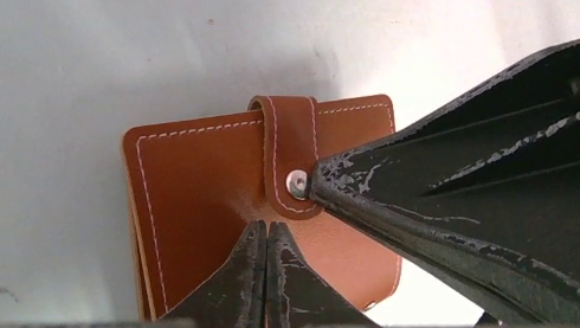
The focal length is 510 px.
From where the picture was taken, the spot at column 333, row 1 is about 19.6 cm away.
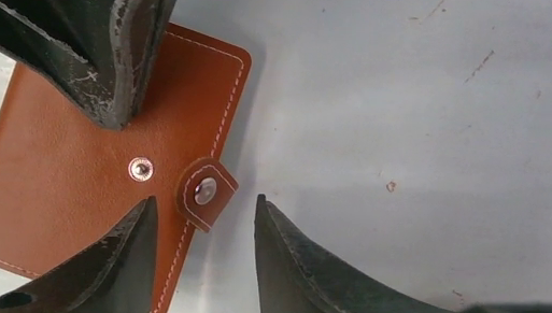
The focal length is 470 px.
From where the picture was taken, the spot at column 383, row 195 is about 19.5 cm away.
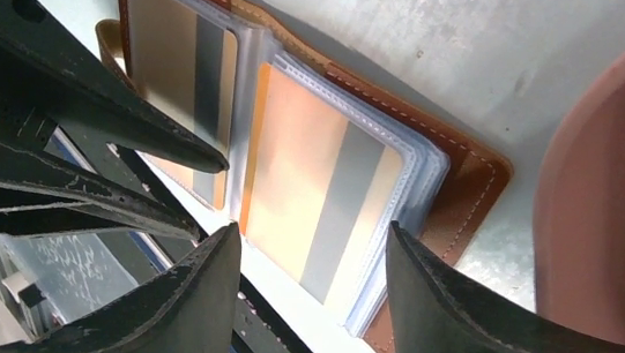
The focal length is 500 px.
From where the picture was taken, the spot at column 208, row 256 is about 11.2 cm away.
